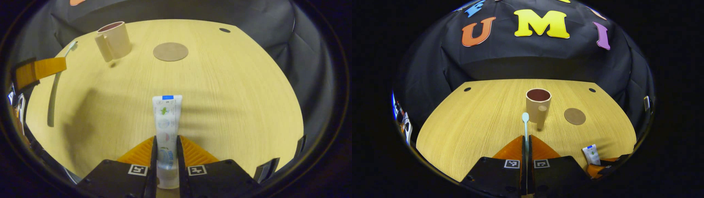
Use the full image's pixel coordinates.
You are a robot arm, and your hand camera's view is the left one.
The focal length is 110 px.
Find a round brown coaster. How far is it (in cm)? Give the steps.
Pixel: (170, 52)
Endpoints: (152, 52), (188, 52)
Size in the image = 188 - 152 = 36 px
Actual size ≈ 9.1 cm
Depth = focal length * actual size / size in the image = 110 * 9.1 / 36 = 27.8 cm
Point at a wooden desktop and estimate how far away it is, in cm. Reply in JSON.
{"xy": [240, 100], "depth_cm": 17.9}
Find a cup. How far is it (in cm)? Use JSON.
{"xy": [114, 40], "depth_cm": 21.3}
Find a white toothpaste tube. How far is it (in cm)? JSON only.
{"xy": [166, 117], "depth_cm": 13.2}
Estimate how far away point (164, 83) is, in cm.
20.7
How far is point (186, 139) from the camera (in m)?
0.12
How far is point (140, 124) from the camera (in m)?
0.16
